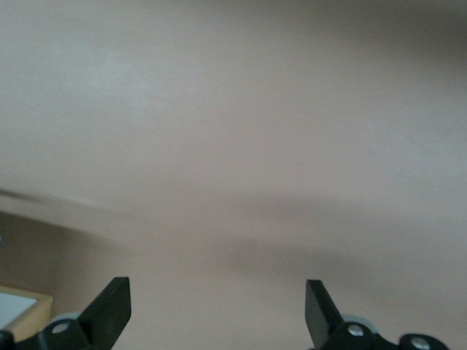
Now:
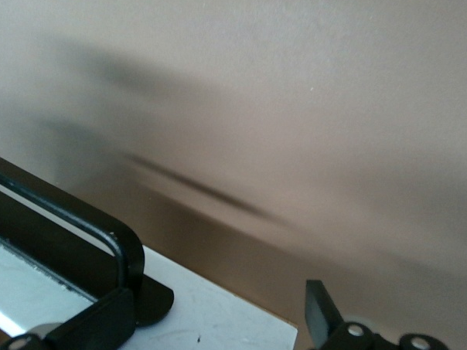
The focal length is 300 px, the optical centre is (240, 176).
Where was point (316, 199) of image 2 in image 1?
[45, 210]
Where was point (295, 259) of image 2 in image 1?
[41, 252]
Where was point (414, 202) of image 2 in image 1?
[97, 203]
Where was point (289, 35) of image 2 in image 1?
[12, 116]
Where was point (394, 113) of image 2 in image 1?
[77, 156]
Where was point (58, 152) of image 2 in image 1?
out of view
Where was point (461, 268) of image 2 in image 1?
[128, 235]
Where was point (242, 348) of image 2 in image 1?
out of view
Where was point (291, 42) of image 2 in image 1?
[14, 119]
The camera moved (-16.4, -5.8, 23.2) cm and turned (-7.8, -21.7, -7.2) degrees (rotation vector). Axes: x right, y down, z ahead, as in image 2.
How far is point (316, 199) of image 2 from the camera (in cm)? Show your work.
Same point in image 1: (45, 210)
Lens distortion: small
Without the rotation = (45, 210) rotated by (7.8, 21.7, 7.2) degrees = (180, 152)
Shift in x = 180 - 316 = -136 px
Pixels from centre = 180 - 240 = -60 px
Depth = (focal length * move right - pixels from centre * move ahead) / shift = (300 * (-16.4) - (-60) * 23.2) / (-136) = (-4920 - (-1392)) / (-136) = -3528 / (-136) = 25.9 cm
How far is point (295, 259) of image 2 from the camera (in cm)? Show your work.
Same point in image 1: (41, 252)
Lens distortion: small
Without the rotation = (41, 252) rotated by (7.8, 21.7, 7.2) degrees = (175, 187)
Shift in x = 175 - 295 = -120 px
Pixels from centre = 175 - 240 = -65 px
Depth = (focal length * move right - pixels from centre * move ahead) / shift = (300 * (-16.4) - (-65) * 23.2) / (-120) = (-4920 - (-1508)) / (-120) = -3412 / (-120) = 28.4 cm
